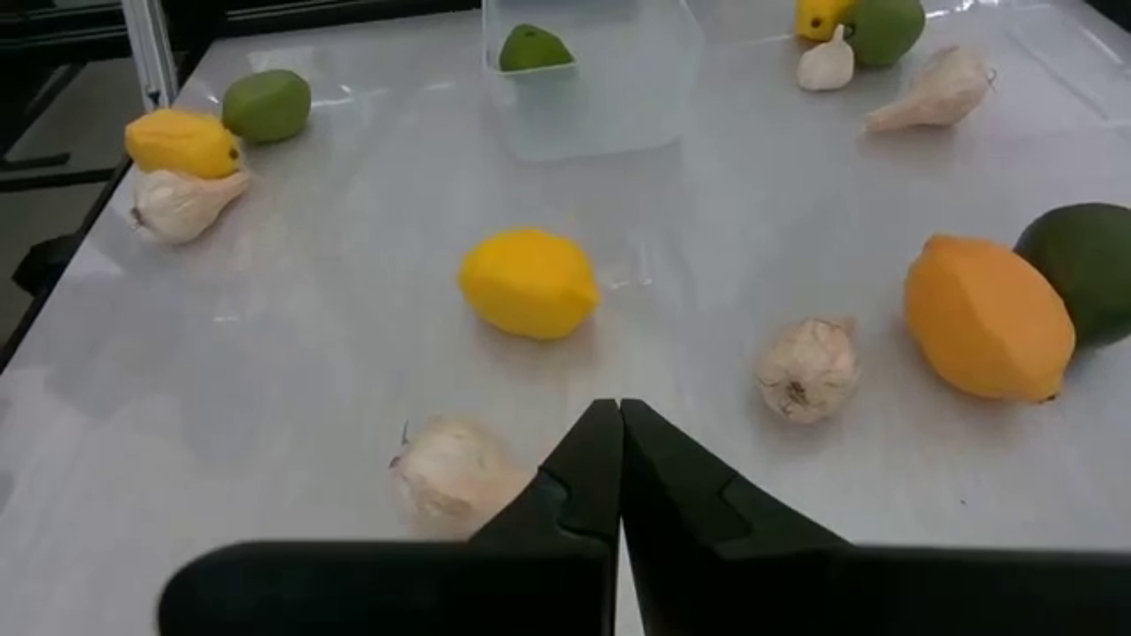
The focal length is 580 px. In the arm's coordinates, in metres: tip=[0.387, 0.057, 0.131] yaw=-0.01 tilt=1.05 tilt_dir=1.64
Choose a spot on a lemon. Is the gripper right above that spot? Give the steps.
Lemon: at (527, 283)
Going straight down, the gripper lands at: (648, 597)
Gap right in the picture ≈ -0.041 m
Gap up in the picture ≈ 0.118 m
Picture right, in the arm's axes = (cos(yaw), sin(yaw)) = (cos(-0.01), sin(-0.01)) = (1.000, -0.010)
Picture up, in the arm's axes = (-sin(yaw), cos(yaw)) = (0.010, 1.000)
Move = gap right × picture right + gap up × picture up = -0.041 × (1.000, -0.010) + 0.118 × (0.010, 1.000) = (-0.040, 0.118) m
Goal = tip + move = (0.387, 0.057) + (-0.040, 0.118) = (0.347, 0.175) m
Distance to move = √((-0.040)² + 0.118²) = 0.125 m
Lined up (within 0.02 m)? 0.125 ≥ 0.02, so no
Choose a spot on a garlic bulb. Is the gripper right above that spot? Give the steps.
Garlic bulb: at (456, 474)
Going straight down, the gripper lands at: (648, 597)
Gap right in the picture ≈ -0.064 m
Gap up in the picture ≈ 0.032 m
Picture right, in the arm's axes = (cos(yaw), sin(yaw)) = (cos(-0.01), sin(-0.01)) = (1.000, -0.010)
Picture up, in the arm's axes = (-sin(yaw), cos(yaw)) = (0.010, 1.000)
Move = gap right × picture right + gap up × picture up = -0.064 × (1.000, -0.010) + 0.032 × (0.010, 1.000) = (-0.064, 0.033) m
Goal = tip + move = (0.387, 0.057) + (-0.064, 0.033) = (0.323, 0.090) m
Distance to move = √((-0.064)² + 0.033²) = 0.072 m
Lined up (within 0.02 m)? 0.072 ≥ 0.02, so no
